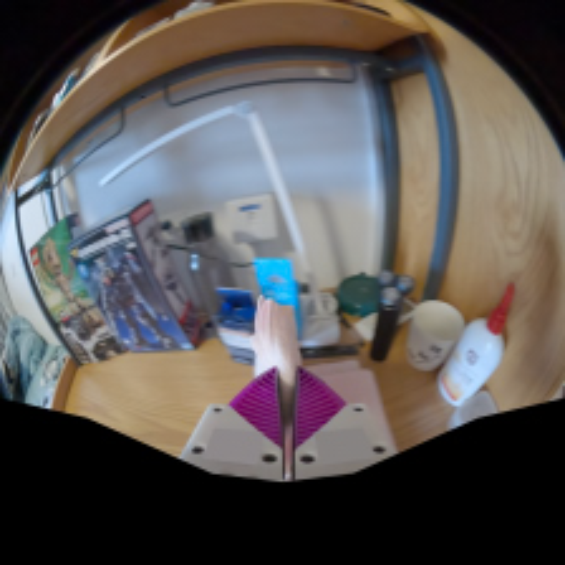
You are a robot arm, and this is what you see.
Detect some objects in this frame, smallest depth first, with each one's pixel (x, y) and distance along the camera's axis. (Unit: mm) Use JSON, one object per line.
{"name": "black cylinder", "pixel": [389, 308], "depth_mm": 275}
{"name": "model kit box", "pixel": [124, 266], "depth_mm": 294}
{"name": "white paper cup", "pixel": [437, 326], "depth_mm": 308}
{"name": "white desk lamp", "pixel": [321, 326], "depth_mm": 409}
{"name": "green round container", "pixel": [356, 296], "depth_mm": 449}

